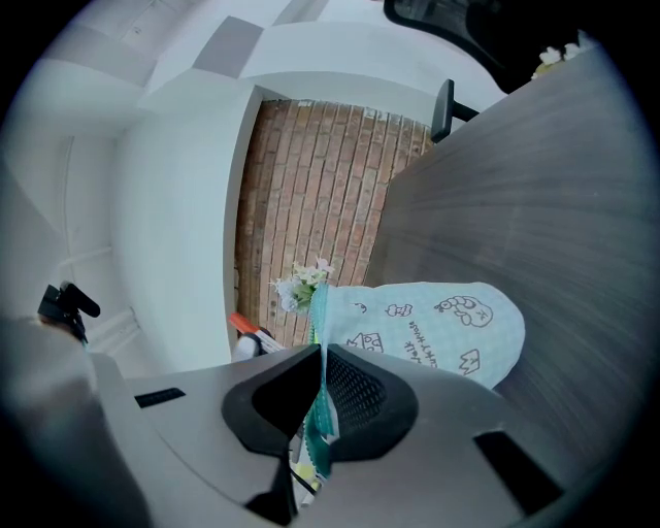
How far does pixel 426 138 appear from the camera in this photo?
1.694 ft

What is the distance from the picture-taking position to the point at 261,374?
6.1 cm

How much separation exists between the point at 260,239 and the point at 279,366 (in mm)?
755

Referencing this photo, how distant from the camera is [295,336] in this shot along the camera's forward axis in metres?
0.88

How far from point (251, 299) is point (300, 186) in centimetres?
66.6

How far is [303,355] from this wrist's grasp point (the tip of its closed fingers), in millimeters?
19

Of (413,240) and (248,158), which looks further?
(248,158)

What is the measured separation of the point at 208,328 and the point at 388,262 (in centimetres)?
102.6

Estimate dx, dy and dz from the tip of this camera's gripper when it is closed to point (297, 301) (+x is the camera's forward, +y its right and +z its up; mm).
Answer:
(302, -70, -40)

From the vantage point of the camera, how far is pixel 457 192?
0.640 ft

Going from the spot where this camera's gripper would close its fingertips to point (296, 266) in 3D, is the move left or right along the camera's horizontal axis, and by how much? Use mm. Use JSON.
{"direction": "left", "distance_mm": 87}

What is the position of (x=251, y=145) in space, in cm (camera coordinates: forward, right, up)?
(60.8, -36.8, 59.5)

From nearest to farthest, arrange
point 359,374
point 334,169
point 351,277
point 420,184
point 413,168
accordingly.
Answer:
point 359,374, point 420,184, point 413,168, point 334,169, point 351,277

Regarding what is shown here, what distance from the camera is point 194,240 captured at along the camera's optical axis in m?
0.63

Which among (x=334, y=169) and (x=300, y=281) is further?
(x=334, y=169)

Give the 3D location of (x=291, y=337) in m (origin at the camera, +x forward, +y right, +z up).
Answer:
(0.885, -0.211, -0.429)

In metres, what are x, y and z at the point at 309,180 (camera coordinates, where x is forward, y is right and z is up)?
(0.639, -0.072, 0.382)

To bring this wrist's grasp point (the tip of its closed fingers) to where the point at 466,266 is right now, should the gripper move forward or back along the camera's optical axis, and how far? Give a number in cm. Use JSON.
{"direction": "forward", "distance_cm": 5.9}

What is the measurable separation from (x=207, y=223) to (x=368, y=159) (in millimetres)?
772

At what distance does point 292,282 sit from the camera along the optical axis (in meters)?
0.41

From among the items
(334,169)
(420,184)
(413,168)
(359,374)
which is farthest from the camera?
(334,169)

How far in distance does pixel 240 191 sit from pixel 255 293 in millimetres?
548

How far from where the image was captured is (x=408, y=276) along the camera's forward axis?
12.86 inches

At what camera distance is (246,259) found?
2.538 ft

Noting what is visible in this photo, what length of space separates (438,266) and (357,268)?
0.50m

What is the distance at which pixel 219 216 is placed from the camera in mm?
587
